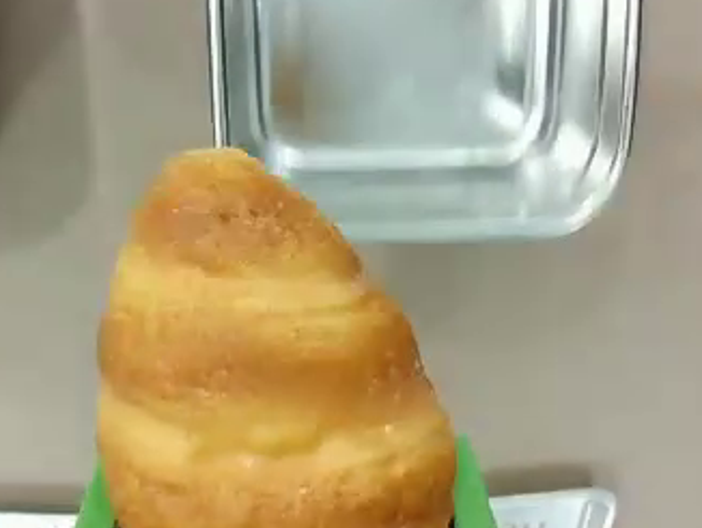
the bread @ (272,483) vs the empty container @ (423,214), which is further away
Tell me briefly.
the empty container
Now find how far the bread @ (272,483) is from the empty container @ (423,214). Tell me briefly.
Approximately 6.0 inches.
Determine whether the spot at pixel (578,518) is located at a distance greater than 9 inches from the camera. Reply YES or NO.
YES
I need to know if the spot at pixel (186,276) is closer than 8 inches to the camera. Reply YES or NO.
YES
